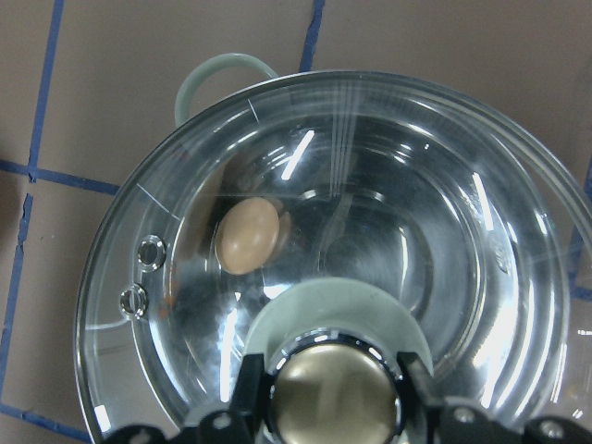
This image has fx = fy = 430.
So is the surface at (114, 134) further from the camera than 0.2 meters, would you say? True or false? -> True.
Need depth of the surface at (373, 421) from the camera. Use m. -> 0.132
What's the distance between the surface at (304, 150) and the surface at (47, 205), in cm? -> 28.5
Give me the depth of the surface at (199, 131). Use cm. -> 21.0
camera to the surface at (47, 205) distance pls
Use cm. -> 40.4
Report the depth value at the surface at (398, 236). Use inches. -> 12.4
